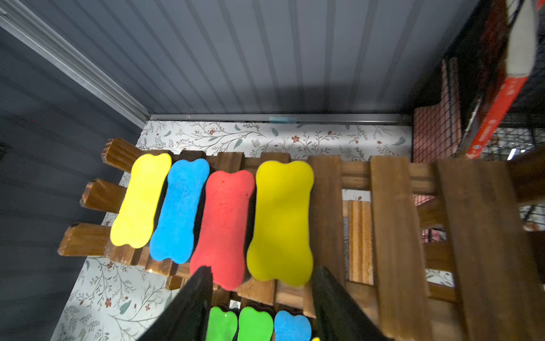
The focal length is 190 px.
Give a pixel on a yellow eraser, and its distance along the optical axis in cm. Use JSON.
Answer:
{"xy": [280, 220], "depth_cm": 11.7}

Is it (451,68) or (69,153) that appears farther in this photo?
(69,153)

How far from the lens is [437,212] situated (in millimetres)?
124

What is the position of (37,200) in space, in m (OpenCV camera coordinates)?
(-0.519, 0.072, 0.438)

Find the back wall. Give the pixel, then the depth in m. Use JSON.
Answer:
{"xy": [266, 58], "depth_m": 0.370}

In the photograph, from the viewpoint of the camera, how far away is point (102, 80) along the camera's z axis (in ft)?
1.698

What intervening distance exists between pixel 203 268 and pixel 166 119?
25.32 inches

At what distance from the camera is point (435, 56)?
0.991ft

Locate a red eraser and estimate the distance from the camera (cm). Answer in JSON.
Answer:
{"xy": [224, 228], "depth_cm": 12.6}

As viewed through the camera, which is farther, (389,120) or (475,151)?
(389,120)

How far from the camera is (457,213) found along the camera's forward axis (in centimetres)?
11.4

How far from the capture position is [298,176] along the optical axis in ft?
0.417

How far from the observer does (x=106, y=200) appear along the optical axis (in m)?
0.169

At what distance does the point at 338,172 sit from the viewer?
0.138 m

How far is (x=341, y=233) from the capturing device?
12.3 cm

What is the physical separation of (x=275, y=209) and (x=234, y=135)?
1.414 feet

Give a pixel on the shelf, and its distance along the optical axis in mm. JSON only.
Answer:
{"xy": [395, 236], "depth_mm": 117}

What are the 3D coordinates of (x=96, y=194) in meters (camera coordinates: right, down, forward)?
(-0.144, 0.022, 0.165)

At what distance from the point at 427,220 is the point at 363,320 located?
0.345 feet

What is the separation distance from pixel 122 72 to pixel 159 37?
0.199 m

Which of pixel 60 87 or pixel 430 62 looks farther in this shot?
pixel 60 87
